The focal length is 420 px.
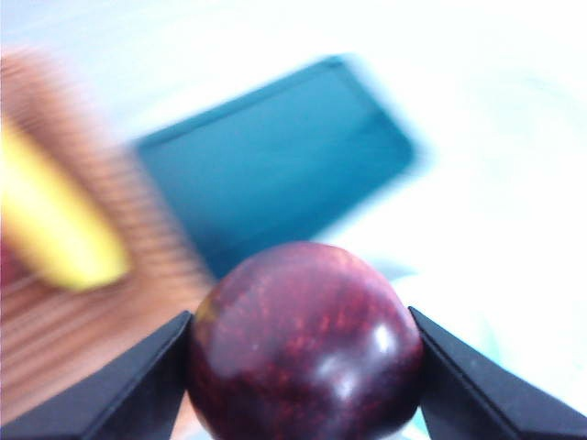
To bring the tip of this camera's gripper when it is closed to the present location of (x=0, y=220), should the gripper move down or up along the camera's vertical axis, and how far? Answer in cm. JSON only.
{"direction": "up", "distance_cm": 3.0}

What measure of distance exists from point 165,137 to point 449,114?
30.9 centimetres

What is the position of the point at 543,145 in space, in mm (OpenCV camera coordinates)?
(286, -89, 493)

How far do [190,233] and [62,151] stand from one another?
11.2cm

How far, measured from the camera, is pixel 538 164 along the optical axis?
0.480m

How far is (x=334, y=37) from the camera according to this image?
468 mm

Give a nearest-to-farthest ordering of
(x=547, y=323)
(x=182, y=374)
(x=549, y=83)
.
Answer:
(x=182, y=374) < (x=547, y=323) < (x=549, y=83)

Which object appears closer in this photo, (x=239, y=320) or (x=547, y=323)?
(x=239, y=320)

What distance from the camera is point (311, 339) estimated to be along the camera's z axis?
86 mm

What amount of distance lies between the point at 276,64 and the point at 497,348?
0.348 meters

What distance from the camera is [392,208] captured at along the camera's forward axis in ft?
1.329

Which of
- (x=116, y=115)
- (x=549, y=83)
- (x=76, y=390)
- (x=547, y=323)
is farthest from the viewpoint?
(x=549, y=83)

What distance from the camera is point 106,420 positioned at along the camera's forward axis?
0.250ft

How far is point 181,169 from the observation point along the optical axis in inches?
14.18

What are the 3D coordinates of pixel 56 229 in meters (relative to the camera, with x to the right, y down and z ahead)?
(-0.158, 0.006, 0.271)

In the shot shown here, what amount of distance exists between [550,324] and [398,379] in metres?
0.389

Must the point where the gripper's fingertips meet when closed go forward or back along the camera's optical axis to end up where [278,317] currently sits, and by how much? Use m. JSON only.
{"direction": "back", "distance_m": 0.035}

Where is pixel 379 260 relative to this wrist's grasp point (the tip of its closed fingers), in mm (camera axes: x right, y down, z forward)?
(71, 7, 258)

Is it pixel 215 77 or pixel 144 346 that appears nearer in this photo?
pixel 144 346

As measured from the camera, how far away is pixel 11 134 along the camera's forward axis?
30.3 cm

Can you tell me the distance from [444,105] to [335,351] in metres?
0.448

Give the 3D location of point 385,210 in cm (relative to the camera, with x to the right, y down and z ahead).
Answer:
(8.2, -1.0, 40.2)

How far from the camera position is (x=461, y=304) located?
0.387 m

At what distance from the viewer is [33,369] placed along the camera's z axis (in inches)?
10.79

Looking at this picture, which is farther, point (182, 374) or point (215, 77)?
point (215, 77)

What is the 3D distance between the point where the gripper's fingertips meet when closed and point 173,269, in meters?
0.169

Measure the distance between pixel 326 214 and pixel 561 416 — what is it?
0.315 m
